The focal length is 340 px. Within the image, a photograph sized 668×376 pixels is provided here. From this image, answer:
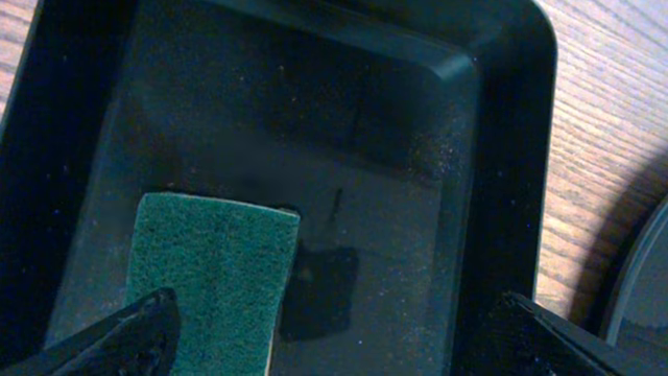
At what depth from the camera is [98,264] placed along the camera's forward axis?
0.133m

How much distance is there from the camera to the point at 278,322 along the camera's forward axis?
0.148 meters

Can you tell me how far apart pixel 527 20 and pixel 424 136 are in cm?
6.9

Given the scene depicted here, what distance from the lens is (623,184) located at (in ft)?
0.689

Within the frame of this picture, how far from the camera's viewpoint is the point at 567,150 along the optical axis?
0.201m

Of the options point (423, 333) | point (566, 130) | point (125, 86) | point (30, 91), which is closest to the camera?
point (30, 91)

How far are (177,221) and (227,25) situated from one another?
94 mm

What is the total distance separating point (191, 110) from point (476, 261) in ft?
0.495

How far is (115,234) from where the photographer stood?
0.135 m

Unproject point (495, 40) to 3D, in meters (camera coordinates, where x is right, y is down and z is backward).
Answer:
(0.080, -0.075, -0.169)

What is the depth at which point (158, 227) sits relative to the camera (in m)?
0.117

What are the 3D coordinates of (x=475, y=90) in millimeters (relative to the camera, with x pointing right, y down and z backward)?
(76, -54, -186)

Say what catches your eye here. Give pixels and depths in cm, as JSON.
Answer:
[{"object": "green sponge", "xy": [209, 265], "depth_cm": 12.0}]

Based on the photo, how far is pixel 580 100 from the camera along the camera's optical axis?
0.207m

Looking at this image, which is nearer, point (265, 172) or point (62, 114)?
point (62, 114)

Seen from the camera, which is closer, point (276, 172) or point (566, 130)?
point (276, 172)

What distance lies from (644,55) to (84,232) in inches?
13.27

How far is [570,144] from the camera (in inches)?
7.94
